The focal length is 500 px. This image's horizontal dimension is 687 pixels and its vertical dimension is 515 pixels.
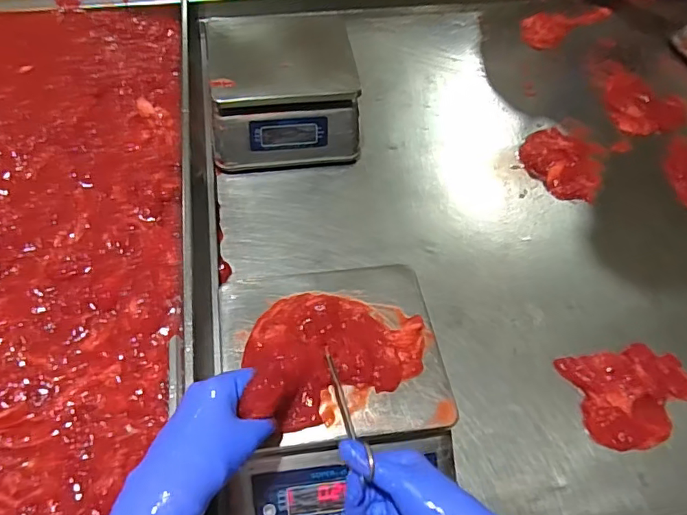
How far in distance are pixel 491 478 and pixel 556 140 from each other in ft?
1.84

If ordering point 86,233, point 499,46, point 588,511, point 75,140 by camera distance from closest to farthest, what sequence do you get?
point 588,511 → point 86,233 → point 75,140 → point 499,46

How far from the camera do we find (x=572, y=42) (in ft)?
3.36

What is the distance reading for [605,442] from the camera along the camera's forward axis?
61.4 cm

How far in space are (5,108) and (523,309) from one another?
852 millimetres

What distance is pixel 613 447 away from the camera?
2.005 ft

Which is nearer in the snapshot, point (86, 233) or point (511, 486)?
point (511, 486)

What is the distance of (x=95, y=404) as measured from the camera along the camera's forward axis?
1.852 ft

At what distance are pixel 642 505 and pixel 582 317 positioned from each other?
0.23m

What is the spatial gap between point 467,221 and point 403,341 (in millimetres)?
336

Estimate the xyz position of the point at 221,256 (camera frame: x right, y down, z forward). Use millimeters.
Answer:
(-177, -1, 708)

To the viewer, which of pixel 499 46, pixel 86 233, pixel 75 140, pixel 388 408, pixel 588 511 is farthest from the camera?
pixel 499 46

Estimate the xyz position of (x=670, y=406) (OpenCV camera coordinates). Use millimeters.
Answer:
(394, 181, 651)

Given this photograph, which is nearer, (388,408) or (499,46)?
(388,408)

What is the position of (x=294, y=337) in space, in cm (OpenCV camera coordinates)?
(-5.2, 8.1, 50.9)

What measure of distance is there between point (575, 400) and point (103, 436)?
561 millimetres

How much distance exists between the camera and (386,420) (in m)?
0.48

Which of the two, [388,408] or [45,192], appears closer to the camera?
[388,408]

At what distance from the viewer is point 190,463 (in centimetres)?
35.8

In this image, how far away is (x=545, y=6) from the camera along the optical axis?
109.7 centimetres

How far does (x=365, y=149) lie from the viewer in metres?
0.85

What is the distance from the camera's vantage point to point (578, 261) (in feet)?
2.52

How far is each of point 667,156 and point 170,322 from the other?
850 mm
